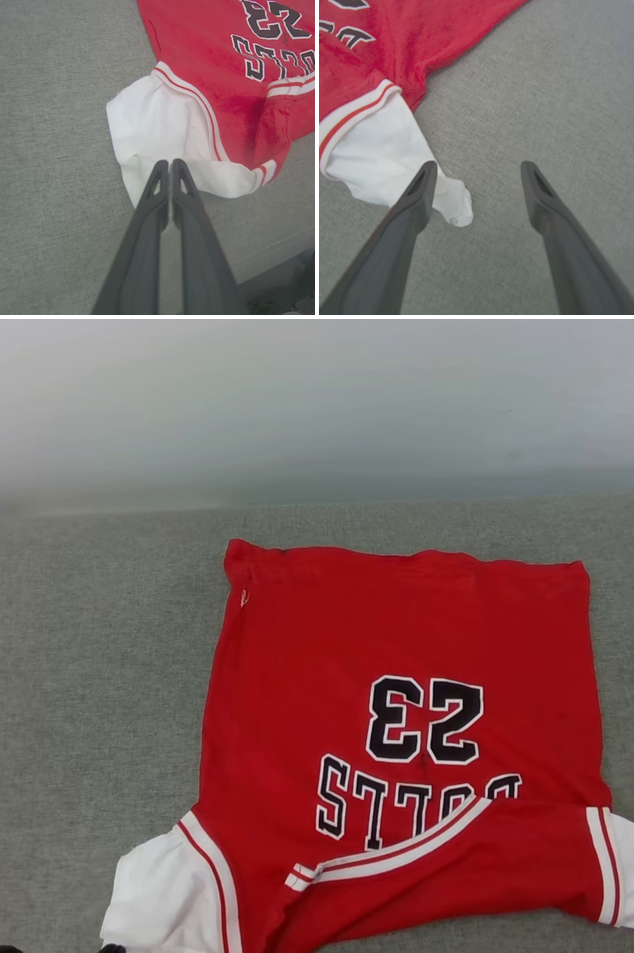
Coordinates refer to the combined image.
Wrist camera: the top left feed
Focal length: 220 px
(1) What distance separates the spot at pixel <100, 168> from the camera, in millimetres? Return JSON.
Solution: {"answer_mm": 167}
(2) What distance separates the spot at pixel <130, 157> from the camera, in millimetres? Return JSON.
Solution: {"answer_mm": 160}
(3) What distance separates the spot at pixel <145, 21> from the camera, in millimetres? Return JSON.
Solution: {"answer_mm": 223}
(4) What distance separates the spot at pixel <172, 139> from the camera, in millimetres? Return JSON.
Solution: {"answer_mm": 160}
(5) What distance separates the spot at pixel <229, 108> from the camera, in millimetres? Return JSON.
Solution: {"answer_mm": 197}
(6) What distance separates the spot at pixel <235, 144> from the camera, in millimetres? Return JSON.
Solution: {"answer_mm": 188}
